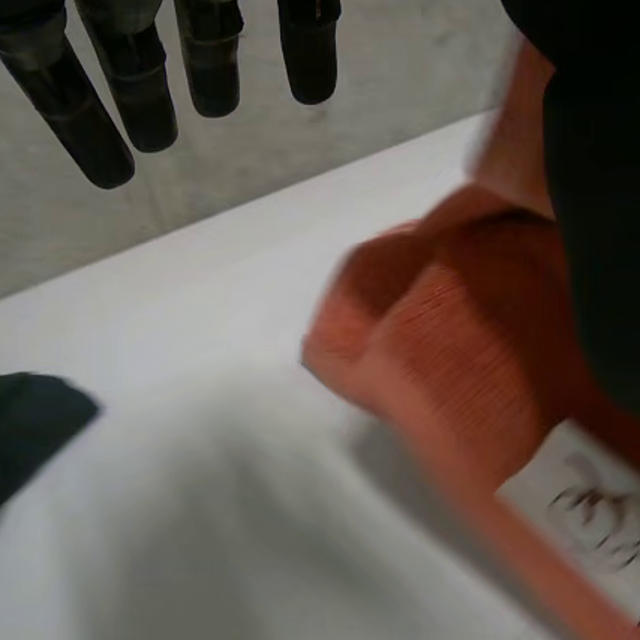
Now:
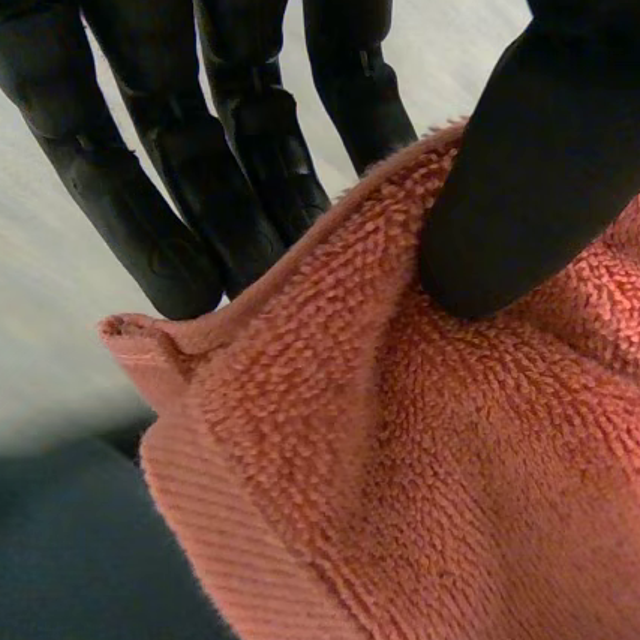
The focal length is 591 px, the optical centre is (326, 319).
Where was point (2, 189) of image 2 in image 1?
out of view
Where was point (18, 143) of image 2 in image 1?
out of view
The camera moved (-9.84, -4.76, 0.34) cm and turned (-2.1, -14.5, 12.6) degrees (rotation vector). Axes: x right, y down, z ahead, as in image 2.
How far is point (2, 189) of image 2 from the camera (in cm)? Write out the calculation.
In image 1: out of view, so can't triangulate
Depth by eye ≈ 49.3 cm
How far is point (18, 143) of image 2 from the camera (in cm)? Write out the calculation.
In image 1: out of view, so can't triangulate
Depth by eye ≈ 49.0 cm
